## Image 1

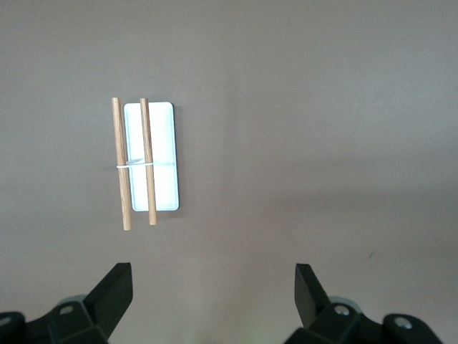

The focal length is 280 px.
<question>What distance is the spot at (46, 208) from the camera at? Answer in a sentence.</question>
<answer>It's roughly 64.7 cm from the lens.</answer>
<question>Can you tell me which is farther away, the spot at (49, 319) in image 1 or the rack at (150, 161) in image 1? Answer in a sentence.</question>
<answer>The rack at (150, 161) in image 1 is deeper.</answer>
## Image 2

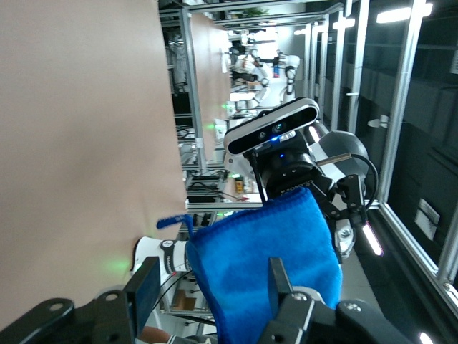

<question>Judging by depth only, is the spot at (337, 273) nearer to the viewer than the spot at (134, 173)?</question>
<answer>yes</answer>
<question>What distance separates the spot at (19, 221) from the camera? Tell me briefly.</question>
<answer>Estimated at 54.5 cm.</answer>
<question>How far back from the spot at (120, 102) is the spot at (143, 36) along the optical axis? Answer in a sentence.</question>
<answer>It's 21.1 cm deeper.</answer>
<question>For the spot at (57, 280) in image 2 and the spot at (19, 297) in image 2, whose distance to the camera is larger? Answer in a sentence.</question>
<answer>That's the spot at (57, 280) in image 2.</answer>
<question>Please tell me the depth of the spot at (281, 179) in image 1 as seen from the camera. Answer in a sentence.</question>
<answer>I'd say 62.9 cm.</answer>
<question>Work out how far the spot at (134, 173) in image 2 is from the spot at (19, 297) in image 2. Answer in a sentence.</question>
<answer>They're about 56.7 cm apart.</answer>
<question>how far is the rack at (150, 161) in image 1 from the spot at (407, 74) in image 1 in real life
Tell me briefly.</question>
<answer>About 57.0 cm apart.</answer>
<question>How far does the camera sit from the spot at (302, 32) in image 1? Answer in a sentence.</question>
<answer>It's 58.4 cm away.</answer>
